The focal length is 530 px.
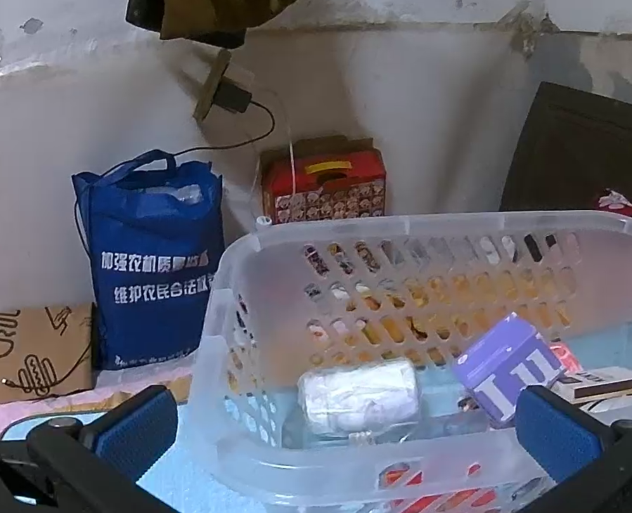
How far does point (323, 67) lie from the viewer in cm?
100.7

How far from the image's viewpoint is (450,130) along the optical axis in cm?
119.3

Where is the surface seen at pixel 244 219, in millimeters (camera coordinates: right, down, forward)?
(-146, -75, 1063)

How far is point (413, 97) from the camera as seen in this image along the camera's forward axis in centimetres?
111.8

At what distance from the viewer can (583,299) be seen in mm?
339

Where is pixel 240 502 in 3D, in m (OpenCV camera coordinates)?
(-0.046, 0.145, 0.286)

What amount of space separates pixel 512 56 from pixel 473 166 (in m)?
0.300

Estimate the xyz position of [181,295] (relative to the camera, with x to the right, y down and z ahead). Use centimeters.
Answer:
(-23.1, 6.6, 87.8)

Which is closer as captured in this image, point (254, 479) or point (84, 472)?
point (84, 472)

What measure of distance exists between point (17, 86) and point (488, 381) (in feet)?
2.828

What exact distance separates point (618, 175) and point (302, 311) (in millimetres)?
968

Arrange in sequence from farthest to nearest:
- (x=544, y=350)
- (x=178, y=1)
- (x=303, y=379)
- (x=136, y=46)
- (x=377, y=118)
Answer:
(x=377, y=118) → (x=136, y=46) → (x=178, y=1) → (x=303, y=379) → (x=544, y=350)

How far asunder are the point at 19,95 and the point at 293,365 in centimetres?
74.7

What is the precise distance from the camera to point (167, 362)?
901 mm

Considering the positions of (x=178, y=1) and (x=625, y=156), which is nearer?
(x=178, y=1)

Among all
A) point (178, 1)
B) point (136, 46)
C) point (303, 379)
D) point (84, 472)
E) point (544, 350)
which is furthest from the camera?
point (136, 46)

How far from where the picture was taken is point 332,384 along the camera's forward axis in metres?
0.302

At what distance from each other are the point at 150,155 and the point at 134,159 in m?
0.031

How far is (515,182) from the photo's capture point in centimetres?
125.7

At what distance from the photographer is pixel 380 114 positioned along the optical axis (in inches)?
43.46

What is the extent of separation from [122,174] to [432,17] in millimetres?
729

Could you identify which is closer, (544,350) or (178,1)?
(544,350)

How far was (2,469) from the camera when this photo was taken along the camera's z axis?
0.080m
